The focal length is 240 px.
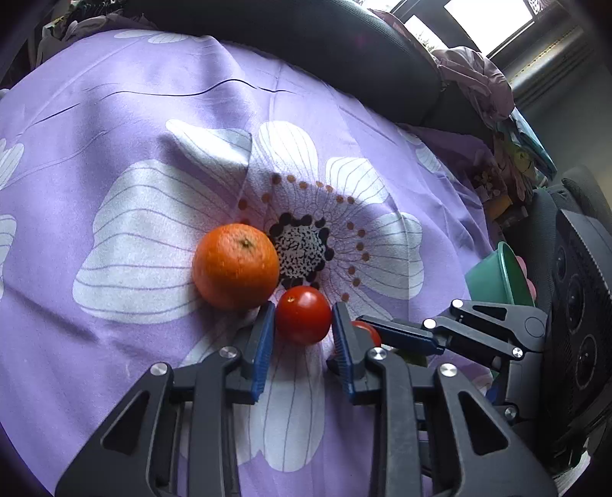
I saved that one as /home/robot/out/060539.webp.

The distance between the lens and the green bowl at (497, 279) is 0.177 m.
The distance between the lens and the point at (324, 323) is 0.110 m.
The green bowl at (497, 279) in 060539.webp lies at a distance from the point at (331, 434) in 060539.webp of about 0.207 m.
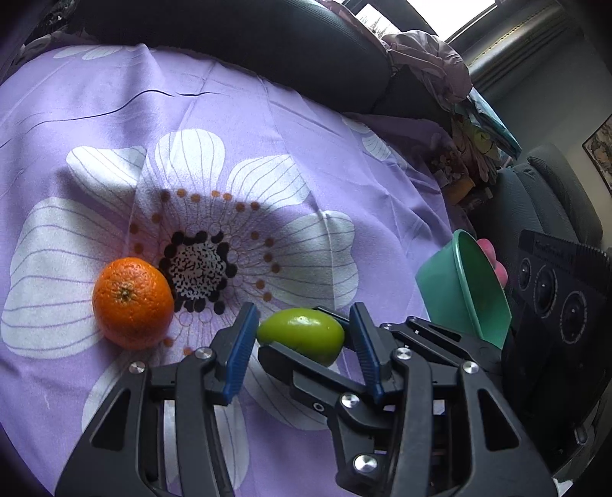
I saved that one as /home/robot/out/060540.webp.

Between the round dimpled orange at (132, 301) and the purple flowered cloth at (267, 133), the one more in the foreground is the round dimpled orange.
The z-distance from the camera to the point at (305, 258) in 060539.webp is 0.141 m.
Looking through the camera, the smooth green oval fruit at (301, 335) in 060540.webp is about 0.105 m away.
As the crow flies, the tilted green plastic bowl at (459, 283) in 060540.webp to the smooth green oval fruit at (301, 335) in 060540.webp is 0.148 m.
